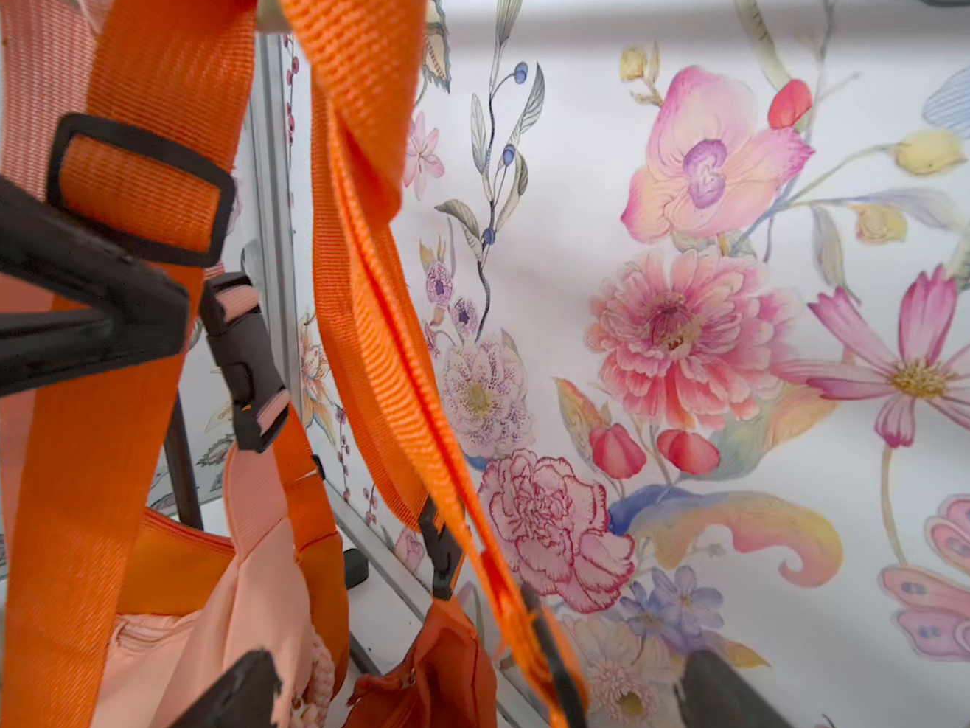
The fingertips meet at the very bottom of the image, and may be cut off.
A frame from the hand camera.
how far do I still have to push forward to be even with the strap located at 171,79 8.8 centimetres.
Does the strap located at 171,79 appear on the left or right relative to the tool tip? Left.
